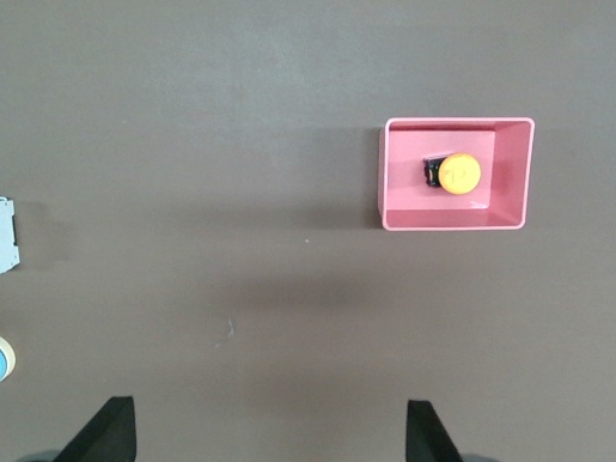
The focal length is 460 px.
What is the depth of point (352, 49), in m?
0.486
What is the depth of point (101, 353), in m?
0.559
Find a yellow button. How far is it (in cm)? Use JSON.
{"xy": [461, 169], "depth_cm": 43.6}
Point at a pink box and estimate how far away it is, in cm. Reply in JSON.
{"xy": [410, 205], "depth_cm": 52.4}
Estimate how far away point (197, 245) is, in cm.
53.1
